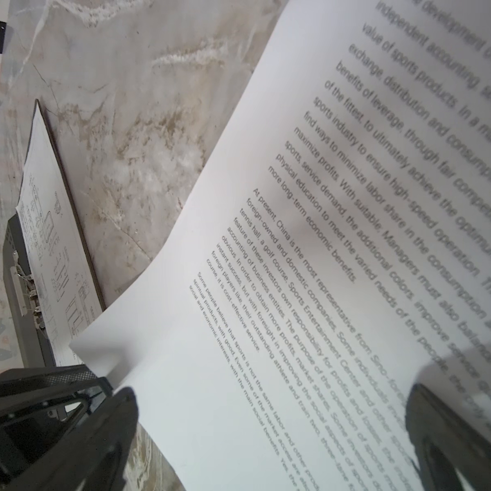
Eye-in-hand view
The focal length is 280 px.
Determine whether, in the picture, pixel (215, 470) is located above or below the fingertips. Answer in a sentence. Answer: In the picture, pixel (215, 470) is below the fingertips.
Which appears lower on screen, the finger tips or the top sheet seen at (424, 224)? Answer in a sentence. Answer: The finger tips are lower in the frame.
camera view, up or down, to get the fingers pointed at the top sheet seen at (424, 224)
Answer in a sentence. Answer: In the camera picture, the vertical way to aim at the top sheet seen at (424, 224) is up.
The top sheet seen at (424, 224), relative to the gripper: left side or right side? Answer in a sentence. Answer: To bring the tool in line with the top sheet seen at (424, 224), nudge it right.
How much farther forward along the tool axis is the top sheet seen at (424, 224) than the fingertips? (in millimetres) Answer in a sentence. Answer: Along where the gripper points, the separation between its tips and the top sheet seen at (424, 224) is 19 millimetres.
